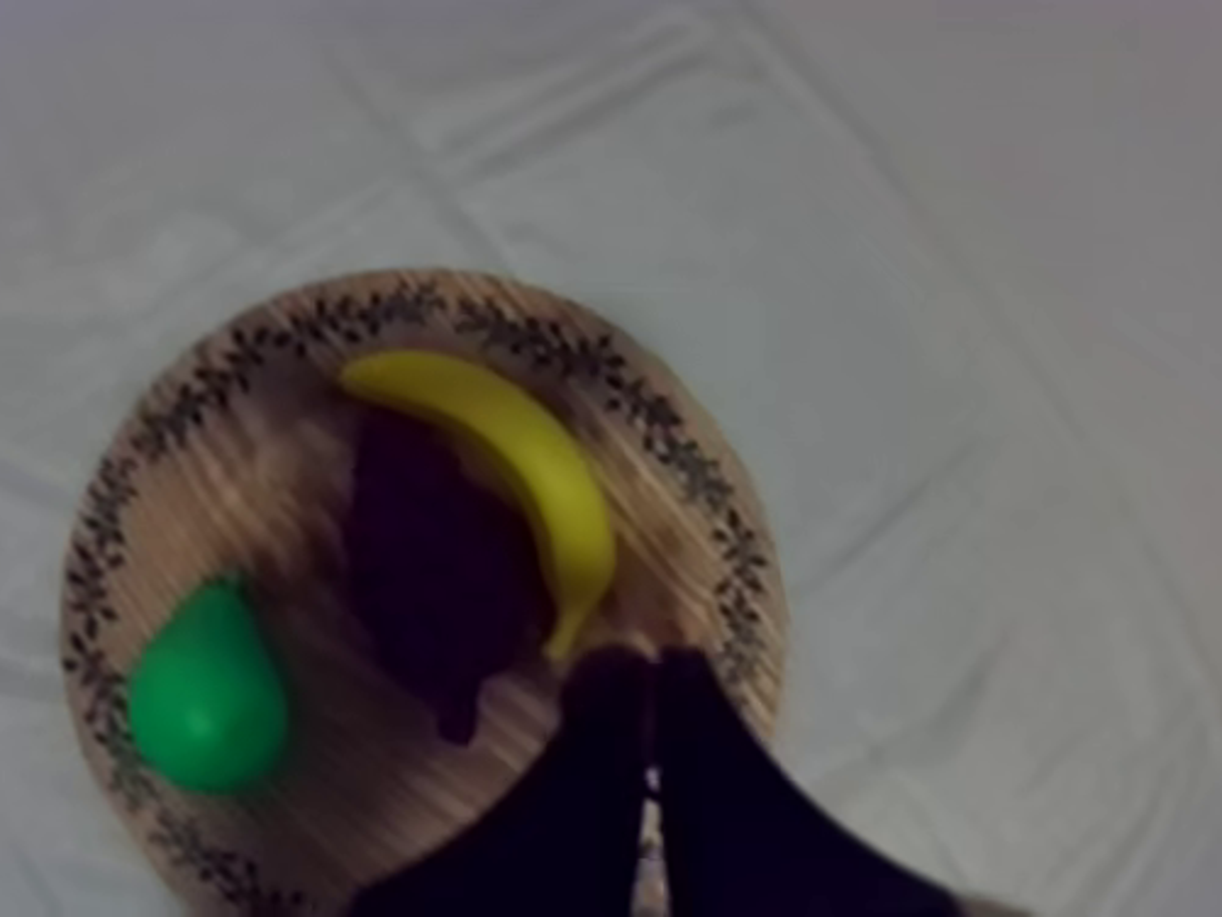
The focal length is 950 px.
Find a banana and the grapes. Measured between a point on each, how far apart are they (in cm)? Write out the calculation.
Banana: pixel (510, 469), depth ≈ 36.2 cm
Grapes: pixel (432, 574), depth ≈ 33.2 cm
Offset in the image plane ≈ 4.4 cm
Depth offset = 36.2 − 33.2 = 3.0 cm
Total distance = √(offset in the image plane² + depth offset²) = √(4.4² + 3.0²) = 5.3 cm
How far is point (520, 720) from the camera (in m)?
0.37
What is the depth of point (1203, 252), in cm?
46.6
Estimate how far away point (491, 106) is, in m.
0.42
